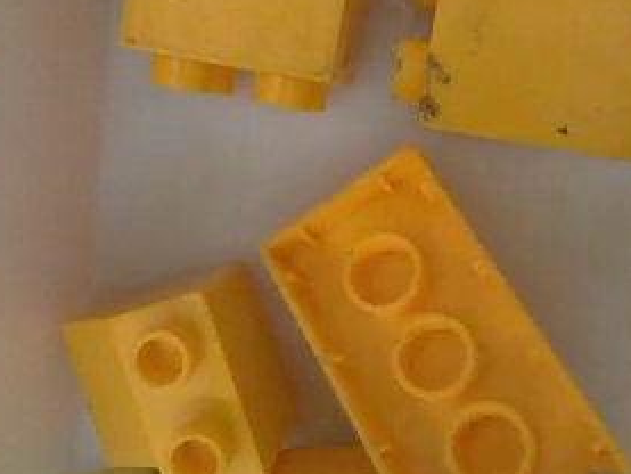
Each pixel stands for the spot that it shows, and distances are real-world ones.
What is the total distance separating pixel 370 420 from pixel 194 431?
2.6cm

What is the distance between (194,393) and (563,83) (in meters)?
0.071

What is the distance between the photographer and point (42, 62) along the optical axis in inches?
5.46

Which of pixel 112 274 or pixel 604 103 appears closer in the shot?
pixel 604 103

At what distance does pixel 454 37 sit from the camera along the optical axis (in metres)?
0.124

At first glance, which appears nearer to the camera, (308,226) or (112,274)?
(308,226)

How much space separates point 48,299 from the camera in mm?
153

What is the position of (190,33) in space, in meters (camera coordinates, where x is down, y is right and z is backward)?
(-0.028, -0.017, -0.124)

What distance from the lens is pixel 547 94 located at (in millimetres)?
124

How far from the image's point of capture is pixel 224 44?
12.4cm

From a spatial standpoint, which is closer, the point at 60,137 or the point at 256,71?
the point at 256,71

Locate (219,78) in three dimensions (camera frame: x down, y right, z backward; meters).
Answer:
(-0.024, -0.014, -0.133)

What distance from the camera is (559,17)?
0.122 metres

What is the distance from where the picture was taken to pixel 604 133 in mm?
123

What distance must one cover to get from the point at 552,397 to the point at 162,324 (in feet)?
0.194

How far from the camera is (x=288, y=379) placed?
0.163 metres

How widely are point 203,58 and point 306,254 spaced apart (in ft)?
0.111

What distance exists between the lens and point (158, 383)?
0.136 metres

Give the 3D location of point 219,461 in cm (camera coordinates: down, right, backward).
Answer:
(3.3, -1.4, -13.6)

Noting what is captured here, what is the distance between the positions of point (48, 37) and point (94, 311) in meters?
0.046

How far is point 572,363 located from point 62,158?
0.095m
